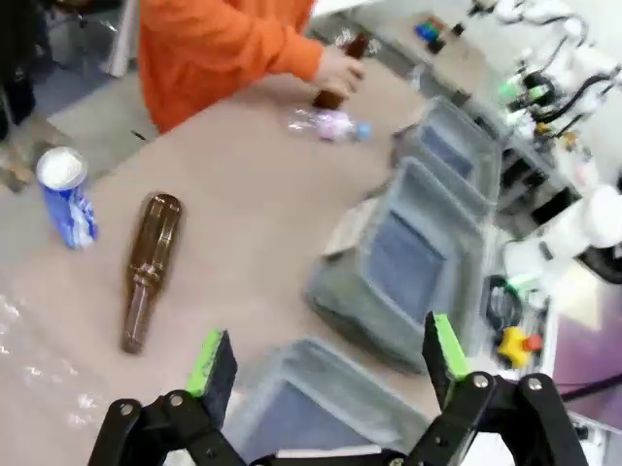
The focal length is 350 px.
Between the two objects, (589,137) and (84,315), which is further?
(589,137)

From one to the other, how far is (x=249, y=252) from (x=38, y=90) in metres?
1.905

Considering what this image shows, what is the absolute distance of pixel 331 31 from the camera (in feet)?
9.196

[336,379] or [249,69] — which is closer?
[336,379]

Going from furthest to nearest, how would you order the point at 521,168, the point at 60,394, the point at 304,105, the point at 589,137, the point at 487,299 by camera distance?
1. the point at 589,137
2. the point at 521,168
3. the point at 487,299
4. the point at 304,105
5. the point at 60,394

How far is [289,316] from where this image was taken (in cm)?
45.5

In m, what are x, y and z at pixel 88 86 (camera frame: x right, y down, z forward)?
(-1.251, -0.852, 1.559)

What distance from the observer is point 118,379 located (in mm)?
329

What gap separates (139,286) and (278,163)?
31.8cm

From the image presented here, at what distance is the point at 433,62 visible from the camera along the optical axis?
1.594m

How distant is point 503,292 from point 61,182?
96.6 centimetres

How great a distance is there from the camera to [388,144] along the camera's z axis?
2.420 ft

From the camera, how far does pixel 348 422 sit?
0.406 m

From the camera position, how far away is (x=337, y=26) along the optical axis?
2.892m

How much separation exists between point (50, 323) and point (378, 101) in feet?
2.656

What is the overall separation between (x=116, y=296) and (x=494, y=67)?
2.790m

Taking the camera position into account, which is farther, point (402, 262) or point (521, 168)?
point (521, 168)

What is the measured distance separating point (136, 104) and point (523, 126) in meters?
2.103

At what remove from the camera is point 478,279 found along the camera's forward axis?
1.754ft

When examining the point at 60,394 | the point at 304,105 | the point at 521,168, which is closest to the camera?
the point at 60,394

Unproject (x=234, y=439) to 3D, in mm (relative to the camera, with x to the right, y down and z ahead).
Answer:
(-87, 223, 343)

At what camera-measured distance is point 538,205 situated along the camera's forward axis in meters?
2.481

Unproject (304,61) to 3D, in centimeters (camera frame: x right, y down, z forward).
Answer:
(-1.4, -30.2, 54.9)
